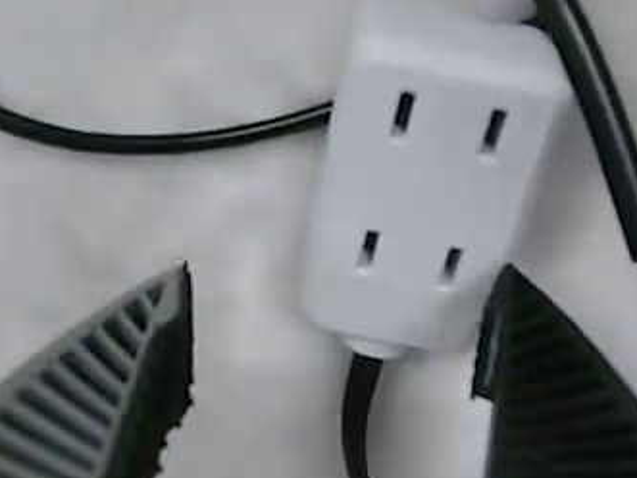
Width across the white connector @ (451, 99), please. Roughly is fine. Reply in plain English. I'd estimate 0.03m.
